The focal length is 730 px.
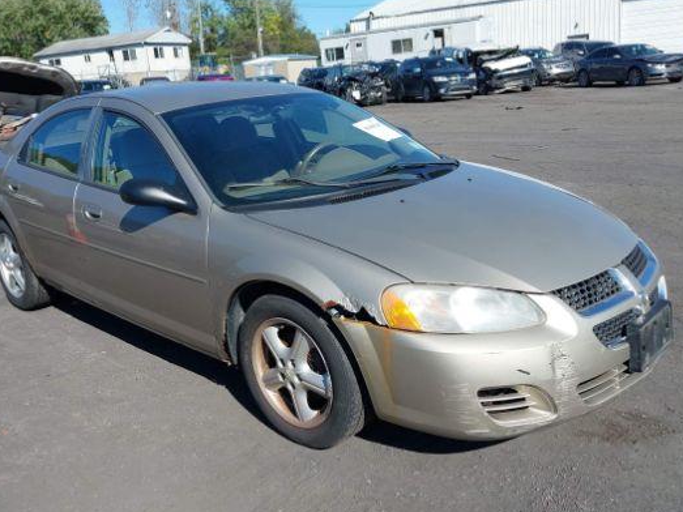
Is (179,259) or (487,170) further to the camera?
(487,170)

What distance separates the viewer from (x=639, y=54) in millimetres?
25593

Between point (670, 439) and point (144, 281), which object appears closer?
point (670, 439)

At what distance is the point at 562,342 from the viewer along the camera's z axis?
9.27 ft

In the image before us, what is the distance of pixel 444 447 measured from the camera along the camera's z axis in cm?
332

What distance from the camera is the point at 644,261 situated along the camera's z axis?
3.42 meters

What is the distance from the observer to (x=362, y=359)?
117 inches

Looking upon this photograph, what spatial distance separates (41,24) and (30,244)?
240 feet

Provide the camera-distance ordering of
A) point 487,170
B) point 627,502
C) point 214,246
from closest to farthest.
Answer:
1. point 627,502
2. point 214,246
3. point 487,170

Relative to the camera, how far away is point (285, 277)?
3132 millimetres

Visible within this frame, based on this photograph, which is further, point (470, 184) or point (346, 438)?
point (470, 184)

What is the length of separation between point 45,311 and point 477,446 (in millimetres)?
3672

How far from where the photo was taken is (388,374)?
9.60 ft

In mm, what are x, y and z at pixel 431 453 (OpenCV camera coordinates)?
(400, 879, 3277)

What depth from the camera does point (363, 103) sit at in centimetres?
2732

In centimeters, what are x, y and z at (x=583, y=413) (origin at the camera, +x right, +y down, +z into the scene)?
(97, 63, 295)

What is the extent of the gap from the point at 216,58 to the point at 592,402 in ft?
232

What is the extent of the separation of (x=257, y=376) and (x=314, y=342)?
490 mm

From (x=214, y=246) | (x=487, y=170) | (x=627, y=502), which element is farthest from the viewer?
(x=487, y=170)

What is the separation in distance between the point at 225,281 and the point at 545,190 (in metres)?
1.80

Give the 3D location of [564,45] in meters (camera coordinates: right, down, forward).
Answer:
(10.07, -9.51, 33.00)

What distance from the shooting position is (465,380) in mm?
2805

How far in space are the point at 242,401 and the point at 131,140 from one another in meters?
1.58
